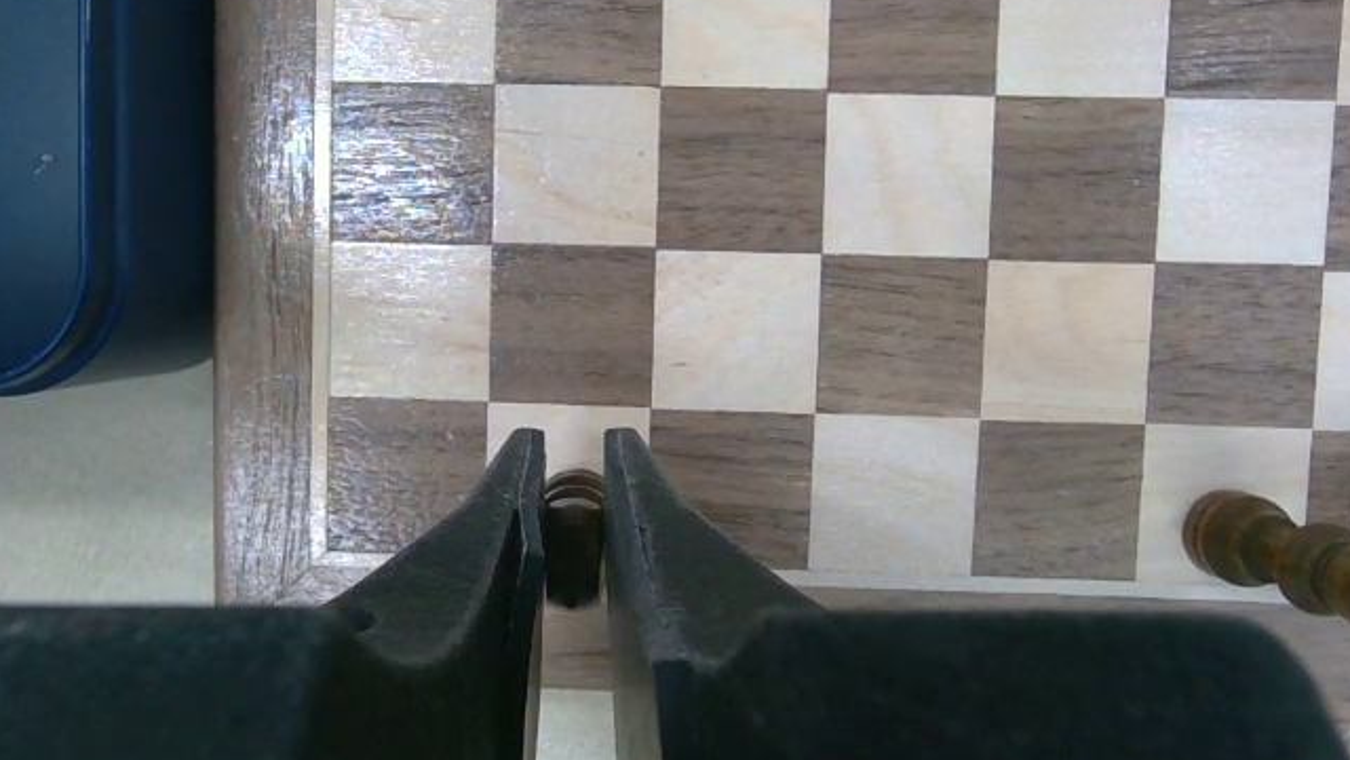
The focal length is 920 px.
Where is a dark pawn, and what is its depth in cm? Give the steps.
Location: (1340, 577)
Opposite edges: (1303, 610), (1334, 525)
Apparent size = √((1334 − 1303)² + (610 − 525)²) = 90 px
Actual size ≈ 1.4 cm
Depth = focal length × actual size / apparent size = 920 × 1.4 / 90 = 14.3 cm
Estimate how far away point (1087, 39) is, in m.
0.165
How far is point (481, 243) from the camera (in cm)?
17.2
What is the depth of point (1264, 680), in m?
0.032
